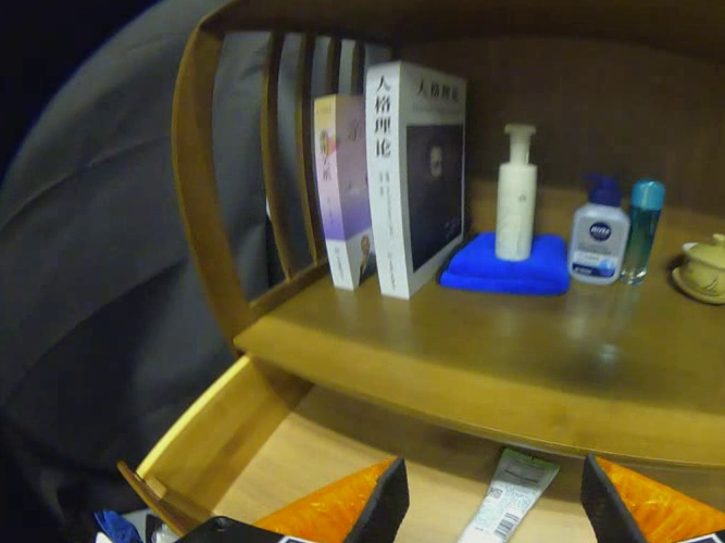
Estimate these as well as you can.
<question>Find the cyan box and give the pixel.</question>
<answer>no cyan box in view</answer>
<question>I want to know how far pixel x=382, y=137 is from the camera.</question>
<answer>approx. 30.4 centimeters</answer>
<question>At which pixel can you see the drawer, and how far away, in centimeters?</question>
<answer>x=233, y=440, 31.0 centimeters</answer>
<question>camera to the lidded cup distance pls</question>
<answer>approx. 23.2 centimeters</answer>
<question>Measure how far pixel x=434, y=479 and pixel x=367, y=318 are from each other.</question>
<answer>approx. 18.5 centimeters</answer>
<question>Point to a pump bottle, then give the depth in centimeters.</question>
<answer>x=516, y=197, 35.5 centimeters</answer>
